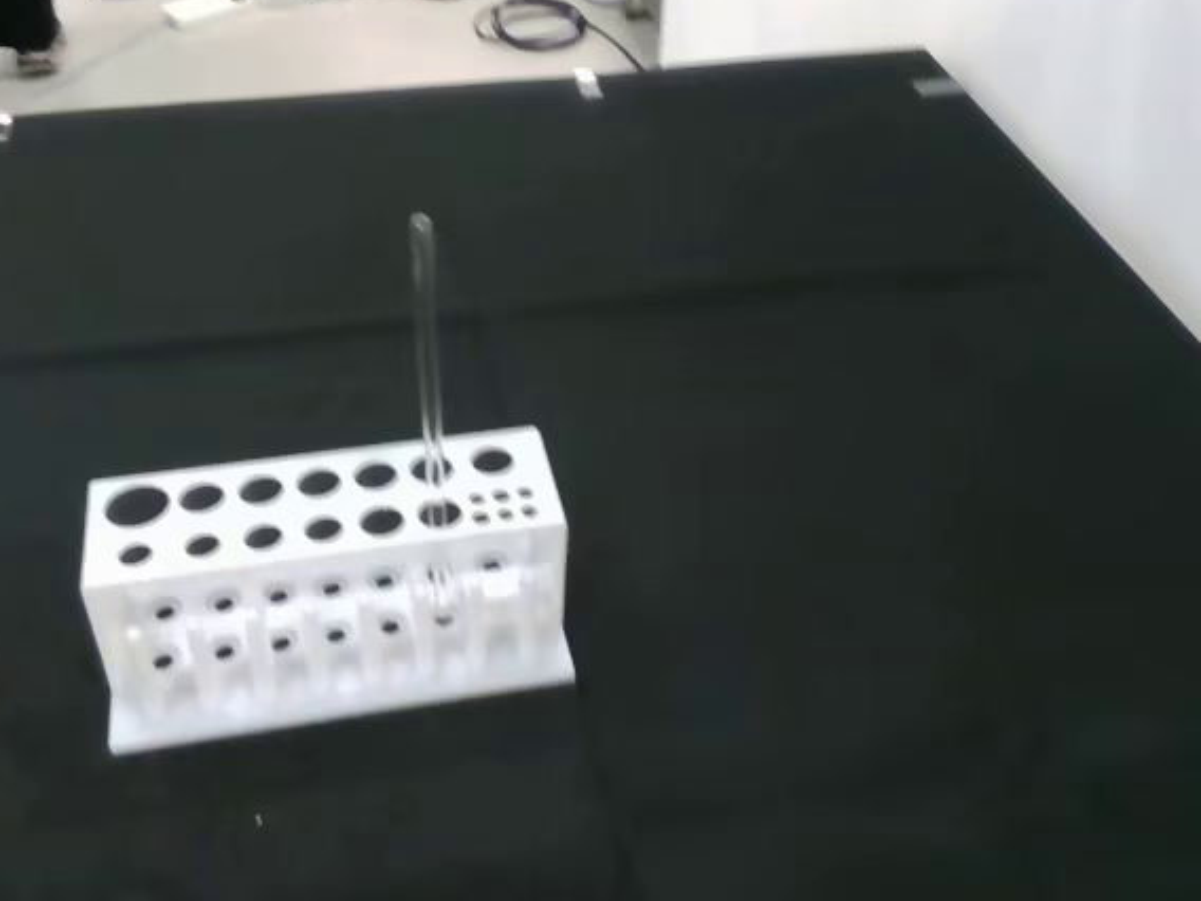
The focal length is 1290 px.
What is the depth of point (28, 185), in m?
1.012
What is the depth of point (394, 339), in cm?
87.5
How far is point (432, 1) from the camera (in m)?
2.924
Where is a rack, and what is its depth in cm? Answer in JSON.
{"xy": [330, 582], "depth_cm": 64.8}
